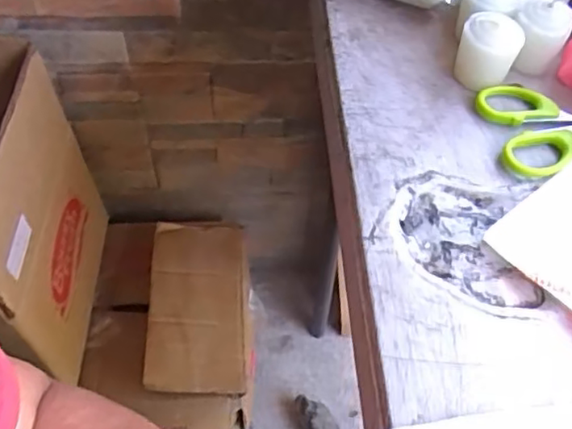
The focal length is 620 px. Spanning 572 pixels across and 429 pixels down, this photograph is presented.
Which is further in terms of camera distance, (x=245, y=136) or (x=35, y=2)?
(x=245, y=136)

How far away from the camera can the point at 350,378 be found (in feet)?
3.486

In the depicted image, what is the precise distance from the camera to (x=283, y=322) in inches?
44.08

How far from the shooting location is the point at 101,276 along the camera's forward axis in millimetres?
936

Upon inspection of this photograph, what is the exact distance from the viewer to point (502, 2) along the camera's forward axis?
386mm

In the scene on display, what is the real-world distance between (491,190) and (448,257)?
2.02 inches

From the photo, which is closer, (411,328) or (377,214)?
(411,328)

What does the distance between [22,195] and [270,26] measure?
1.061ft

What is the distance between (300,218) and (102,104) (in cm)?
38.4

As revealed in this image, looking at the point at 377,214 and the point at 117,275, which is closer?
the point at 377,214

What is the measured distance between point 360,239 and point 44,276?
1.567ft

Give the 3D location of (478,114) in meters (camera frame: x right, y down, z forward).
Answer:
(0.124, -0.065, 0.383)

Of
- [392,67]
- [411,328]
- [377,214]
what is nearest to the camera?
[411,328]

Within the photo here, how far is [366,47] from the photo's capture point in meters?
0.421

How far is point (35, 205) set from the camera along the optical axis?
0.681 meters

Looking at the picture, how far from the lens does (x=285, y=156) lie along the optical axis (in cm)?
89.1

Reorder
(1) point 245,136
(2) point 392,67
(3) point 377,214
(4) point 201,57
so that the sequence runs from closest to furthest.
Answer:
(3) point 377,214 → (2) point 392,67 → (4) point 201,57 → (1) point 245,136

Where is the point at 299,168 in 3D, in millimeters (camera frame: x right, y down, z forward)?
(21, -72, 916)

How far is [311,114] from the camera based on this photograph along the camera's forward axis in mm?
804

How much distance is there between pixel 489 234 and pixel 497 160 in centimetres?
5.4

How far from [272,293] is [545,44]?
0.831 m

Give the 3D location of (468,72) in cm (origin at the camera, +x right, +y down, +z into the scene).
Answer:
(11.9, -9.3, 38.8)

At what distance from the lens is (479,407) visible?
0.283 metres
